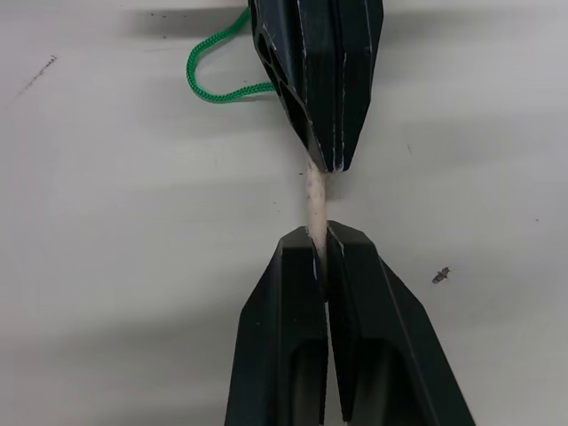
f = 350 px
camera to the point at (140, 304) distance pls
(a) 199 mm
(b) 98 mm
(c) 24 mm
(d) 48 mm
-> (b) 98 mm
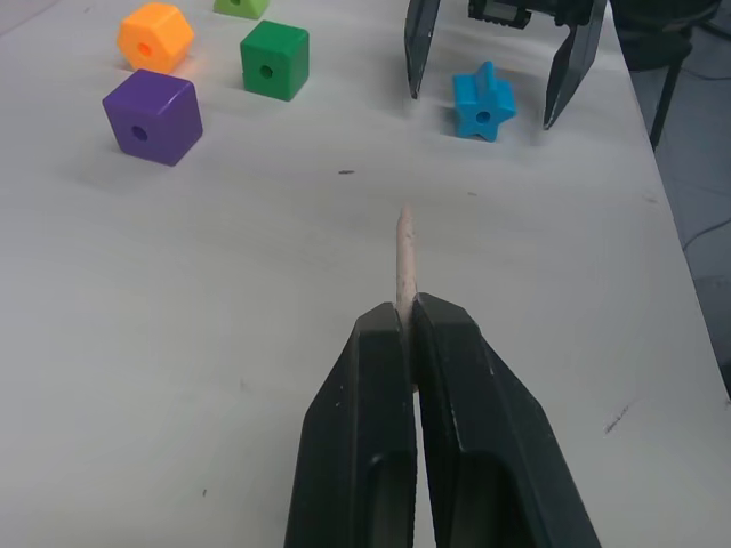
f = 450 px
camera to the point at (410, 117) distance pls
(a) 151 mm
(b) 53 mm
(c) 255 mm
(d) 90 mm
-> (c) 255 mm
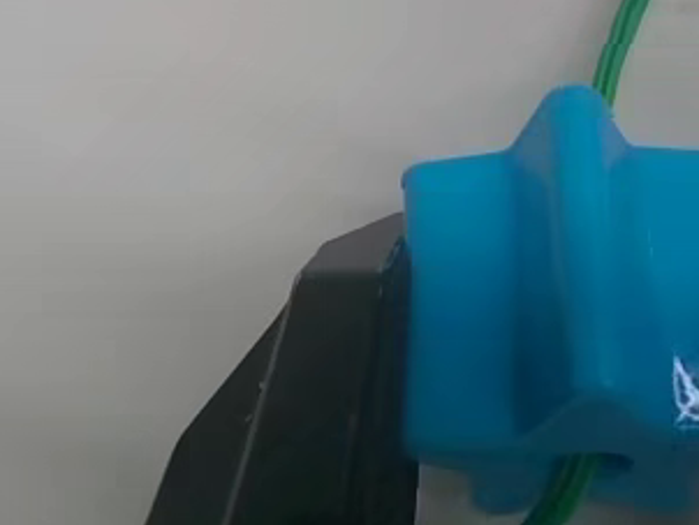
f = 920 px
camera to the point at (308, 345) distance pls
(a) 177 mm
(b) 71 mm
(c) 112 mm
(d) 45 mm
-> (b) 71 mm
